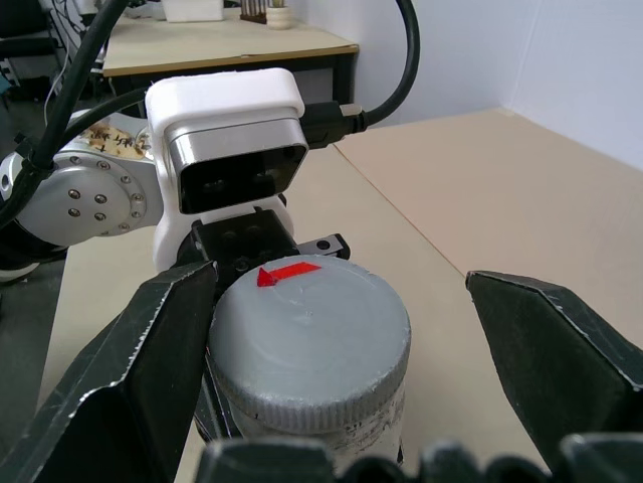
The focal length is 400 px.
(1) Compare the depth of the grey lid at (312, 343) and pixel (71, 72). Which is farther? Return JSON.
Solution: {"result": "pixel (71, 72)"}
(2) depth of pixel (218, 155)
(in mm) Return JSON.
Solution: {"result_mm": 116}
(3) how far away is pixel (571, 295) from the camera in this shot
(in mm) Return JSON.
Solution: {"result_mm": 73}
(4) So how much further back is pixel (344, 129) than pixel (260, 412), then? (in mm) Return JSON.
Solution: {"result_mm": 81}
